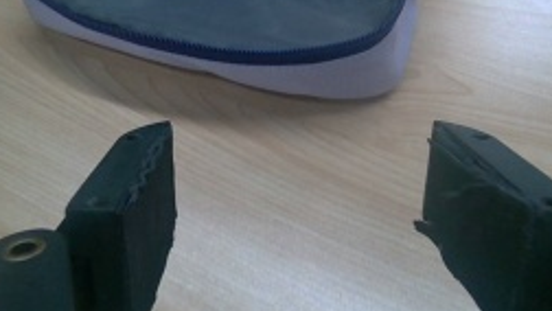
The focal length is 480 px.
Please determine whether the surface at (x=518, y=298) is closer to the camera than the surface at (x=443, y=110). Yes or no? yes
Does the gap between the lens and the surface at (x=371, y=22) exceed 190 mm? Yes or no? yes
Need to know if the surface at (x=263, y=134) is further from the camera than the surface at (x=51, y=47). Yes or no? no
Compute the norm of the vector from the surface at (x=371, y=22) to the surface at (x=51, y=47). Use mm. about 181 mm
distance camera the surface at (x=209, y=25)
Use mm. about 257 mm
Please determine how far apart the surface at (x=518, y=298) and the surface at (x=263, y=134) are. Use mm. about 158 mm
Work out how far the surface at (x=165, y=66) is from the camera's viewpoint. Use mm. about 253 mm
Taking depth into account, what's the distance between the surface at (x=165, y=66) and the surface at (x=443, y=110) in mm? about 144 mm
